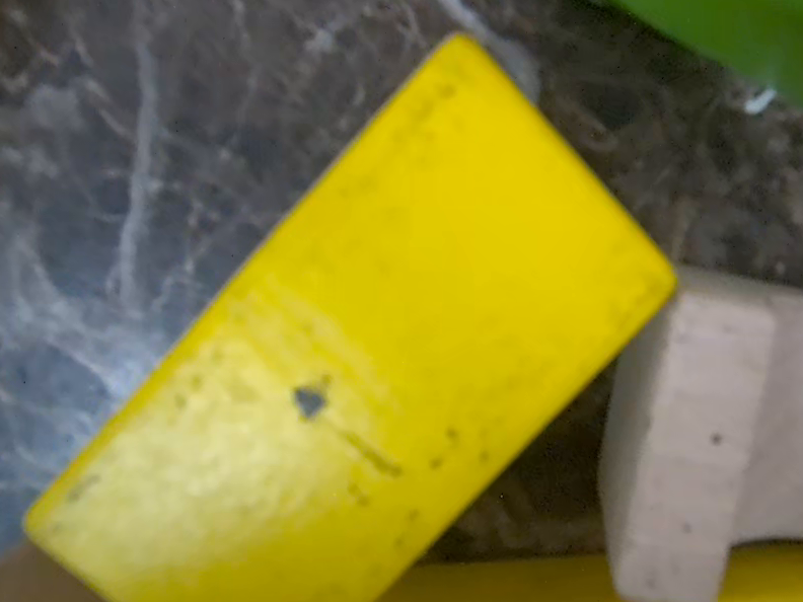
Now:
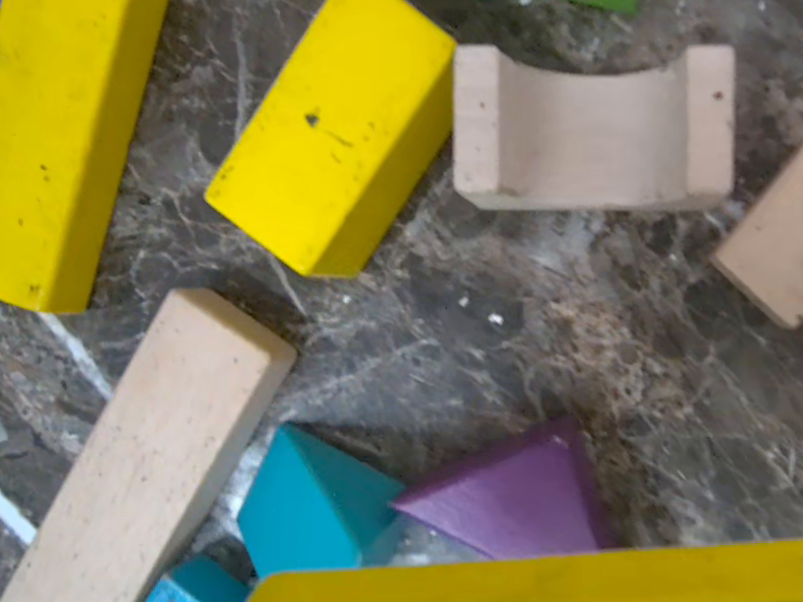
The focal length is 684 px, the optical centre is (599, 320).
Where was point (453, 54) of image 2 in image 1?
[669, 308]
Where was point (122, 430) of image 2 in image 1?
out of view
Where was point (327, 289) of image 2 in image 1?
hidden
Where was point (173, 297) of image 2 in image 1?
out of view
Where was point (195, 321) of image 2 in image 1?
out of view
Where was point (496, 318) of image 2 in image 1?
out of view
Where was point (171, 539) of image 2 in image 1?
out of view
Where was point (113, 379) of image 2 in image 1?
out of view
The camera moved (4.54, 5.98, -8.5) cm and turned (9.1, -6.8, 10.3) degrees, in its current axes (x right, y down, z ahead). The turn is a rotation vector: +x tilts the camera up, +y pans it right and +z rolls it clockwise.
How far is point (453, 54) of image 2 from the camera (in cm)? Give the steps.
Same point in image 1: (669, 308)
Lens distortion: small, but non-square pixels can throw off triangulation
Estimated depth ≈ 14.6 cm
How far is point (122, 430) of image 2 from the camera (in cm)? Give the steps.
Same point in image 1: out of view, so can't triangulate
Estimated depth ≈ 16.4 cm
